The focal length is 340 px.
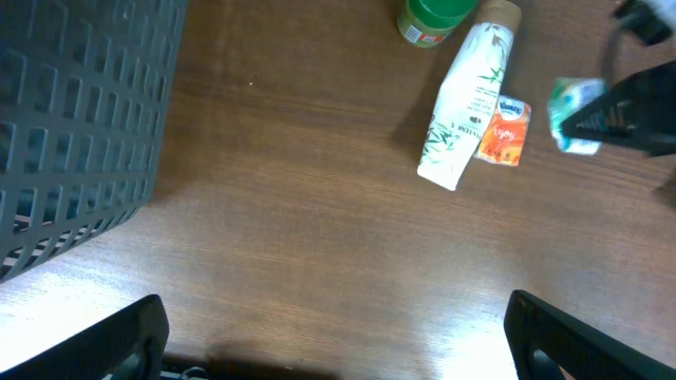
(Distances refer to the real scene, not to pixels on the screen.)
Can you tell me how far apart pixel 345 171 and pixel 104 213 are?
0.251m

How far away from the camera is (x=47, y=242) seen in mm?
243

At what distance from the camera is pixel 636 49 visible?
427 millimetres

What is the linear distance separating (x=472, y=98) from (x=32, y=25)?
377 mm

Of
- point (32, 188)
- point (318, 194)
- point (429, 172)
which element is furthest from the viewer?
point (318, 194)

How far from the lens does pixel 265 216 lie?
0.418 metres

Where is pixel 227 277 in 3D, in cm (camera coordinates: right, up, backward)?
(-13.8, -10.6, -42.0)

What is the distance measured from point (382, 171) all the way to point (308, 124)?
0.107 meters

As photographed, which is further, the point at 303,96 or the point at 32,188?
the point at 303,96

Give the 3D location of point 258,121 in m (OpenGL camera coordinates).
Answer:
(-0.098, 0.083, -0.413)

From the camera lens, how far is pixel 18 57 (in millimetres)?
178

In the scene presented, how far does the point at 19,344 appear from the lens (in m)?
0.412

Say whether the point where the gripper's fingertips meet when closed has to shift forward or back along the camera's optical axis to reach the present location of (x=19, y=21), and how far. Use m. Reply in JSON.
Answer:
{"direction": "forward", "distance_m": 0.078}

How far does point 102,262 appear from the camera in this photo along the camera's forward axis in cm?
41.2

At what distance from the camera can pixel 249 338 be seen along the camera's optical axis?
42.5cm

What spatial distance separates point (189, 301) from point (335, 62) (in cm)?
34.1

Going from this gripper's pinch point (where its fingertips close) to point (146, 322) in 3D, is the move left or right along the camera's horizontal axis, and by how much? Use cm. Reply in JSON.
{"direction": "left", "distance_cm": 4.8}

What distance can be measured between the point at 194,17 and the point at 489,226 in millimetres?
440

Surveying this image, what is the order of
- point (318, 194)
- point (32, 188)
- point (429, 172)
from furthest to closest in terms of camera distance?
1. point (318, 194)
2. point (429, 172)
3. point (32, 188)

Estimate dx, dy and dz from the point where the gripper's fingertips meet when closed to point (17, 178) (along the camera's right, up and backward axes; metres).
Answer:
(-0.183, 0.041, -0.098)

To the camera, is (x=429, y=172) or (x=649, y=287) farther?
(x=649, y=287)

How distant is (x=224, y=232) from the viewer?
0.417 metres

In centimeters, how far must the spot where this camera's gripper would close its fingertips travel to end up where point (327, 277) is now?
33.8

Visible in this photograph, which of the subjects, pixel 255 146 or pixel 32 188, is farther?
pixel 255 146

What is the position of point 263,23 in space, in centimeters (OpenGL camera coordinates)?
(-9.1, 20.0, -40.8)

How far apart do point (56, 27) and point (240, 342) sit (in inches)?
14.38

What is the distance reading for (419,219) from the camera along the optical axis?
16.79 inches
